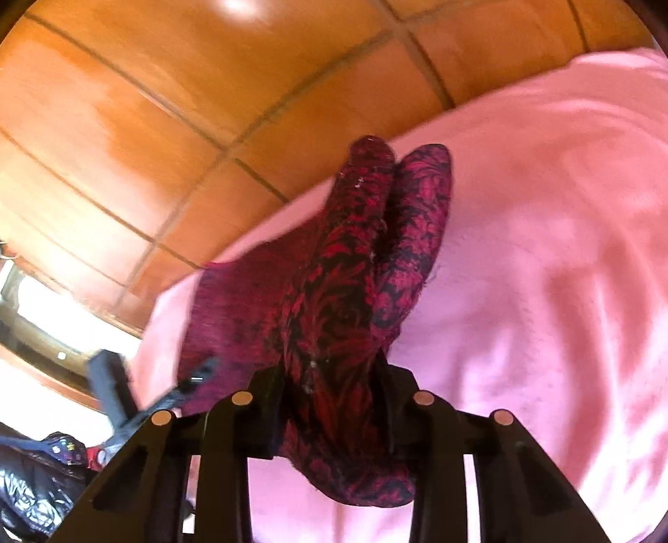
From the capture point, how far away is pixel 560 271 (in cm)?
15.2

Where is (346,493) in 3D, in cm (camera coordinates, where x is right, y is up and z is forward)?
(0.5, -8.4, 7.7)

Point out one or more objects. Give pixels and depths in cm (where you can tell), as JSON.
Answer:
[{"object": "bed", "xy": [550, 295], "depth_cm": 15.1}, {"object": "garment", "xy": [343, 295]}]

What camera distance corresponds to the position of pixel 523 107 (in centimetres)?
26.3

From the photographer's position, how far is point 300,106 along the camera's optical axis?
0.400 metres

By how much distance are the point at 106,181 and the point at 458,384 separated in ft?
2.554

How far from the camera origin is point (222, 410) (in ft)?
0.225

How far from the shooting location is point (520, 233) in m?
0.192

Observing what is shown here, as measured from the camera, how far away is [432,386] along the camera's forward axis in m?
0.188

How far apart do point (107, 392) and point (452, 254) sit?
417 mm

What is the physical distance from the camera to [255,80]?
354mm

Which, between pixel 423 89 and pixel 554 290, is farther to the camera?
pixel 423 89

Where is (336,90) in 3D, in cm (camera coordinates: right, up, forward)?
(0.6, 30.1, 37.9)

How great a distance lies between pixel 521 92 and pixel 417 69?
0.176 meters

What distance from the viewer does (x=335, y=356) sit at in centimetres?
8.5

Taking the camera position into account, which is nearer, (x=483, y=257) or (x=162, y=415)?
(x=162, y=415)

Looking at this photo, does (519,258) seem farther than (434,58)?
No

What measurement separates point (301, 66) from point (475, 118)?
281 millimetres
